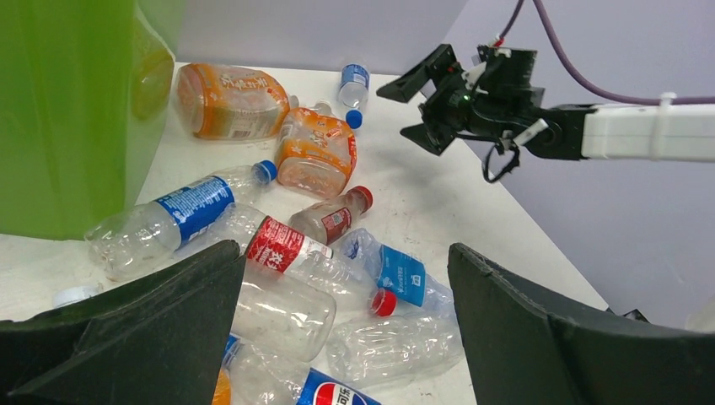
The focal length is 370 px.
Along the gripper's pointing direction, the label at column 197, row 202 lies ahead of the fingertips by 17 cm.
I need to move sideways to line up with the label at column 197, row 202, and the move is 17 cm to the left.
